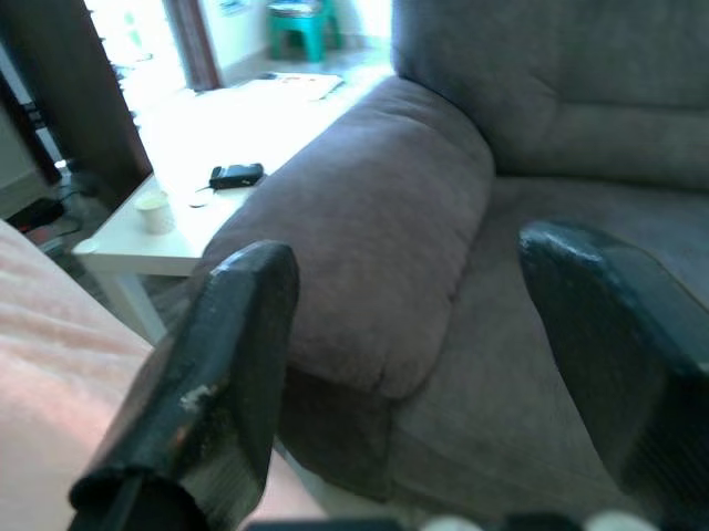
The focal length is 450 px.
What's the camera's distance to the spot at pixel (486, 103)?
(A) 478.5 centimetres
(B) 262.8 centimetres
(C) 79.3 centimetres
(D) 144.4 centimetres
(C)
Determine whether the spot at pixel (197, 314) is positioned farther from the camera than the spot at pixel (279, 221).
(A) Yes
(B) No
(B)
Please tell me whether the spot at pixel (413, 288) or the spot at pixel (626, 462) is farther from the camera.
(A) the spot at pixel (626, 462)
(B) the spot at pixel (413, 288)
(B)
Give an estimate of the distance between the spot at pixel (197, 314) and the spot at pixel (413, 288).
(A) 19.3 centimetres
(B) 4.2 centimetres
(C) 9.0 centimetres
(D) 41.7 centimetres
(D)
